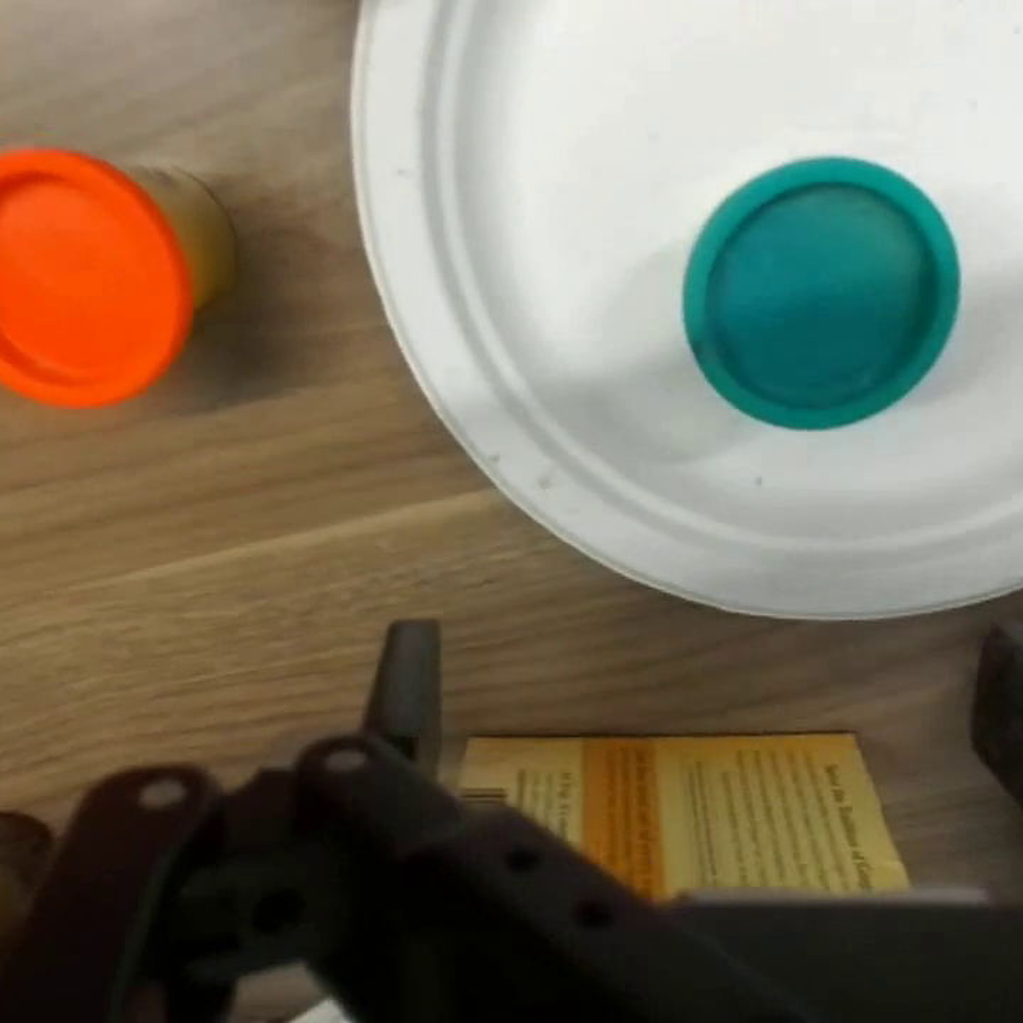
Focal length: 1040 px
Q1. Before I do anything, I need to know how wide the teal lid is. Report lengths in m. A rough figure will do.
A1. 0.05 meters

